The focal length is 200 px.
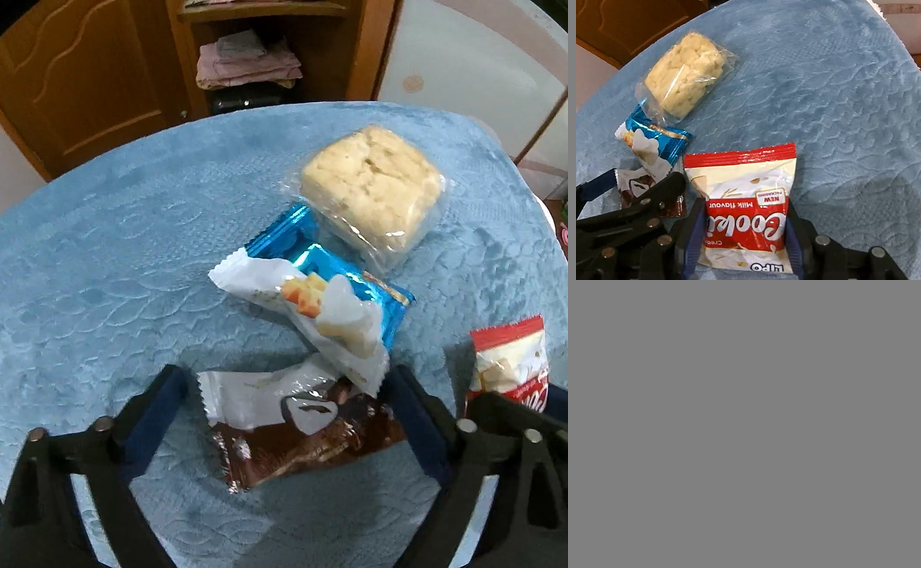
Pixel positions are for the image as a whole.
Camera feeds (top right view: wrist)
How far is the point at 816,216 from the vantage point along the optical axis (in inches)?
4.31

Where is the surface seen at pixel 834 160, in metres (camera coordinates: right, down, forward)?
(0.055, 0.012, 0.115)

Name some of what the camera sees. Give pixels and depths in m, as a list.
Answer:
- cookie pack (747, 206): 0.100 m

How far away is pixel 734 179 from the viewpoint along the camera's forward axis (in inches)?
4.22

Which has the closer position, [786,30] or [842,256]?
[842,256]

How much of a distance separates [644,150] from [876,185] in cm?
17.7

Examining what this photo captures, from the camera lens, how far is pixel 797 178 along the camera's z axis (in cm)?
12.0

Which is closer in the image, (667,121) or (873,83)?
(873,83)

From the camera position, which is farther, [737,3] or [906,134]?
[737,3]

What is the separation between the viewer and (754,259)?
0.306 feet

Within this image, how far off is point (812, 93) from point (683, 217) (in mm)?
133

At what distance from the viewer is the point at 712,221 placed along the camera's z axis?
0.335 ft

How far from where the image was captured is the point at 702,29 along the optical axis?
195mm

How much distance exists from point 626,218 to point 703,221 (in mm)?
50

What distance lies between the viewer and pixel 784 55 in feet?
0.484

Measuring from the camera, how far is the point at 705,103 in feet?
0.529

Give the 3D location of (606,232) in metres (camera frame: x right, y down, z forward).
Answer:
(-0.081, 0.052, 0.080)

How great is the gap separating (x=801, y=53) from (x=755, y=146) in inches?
3.30
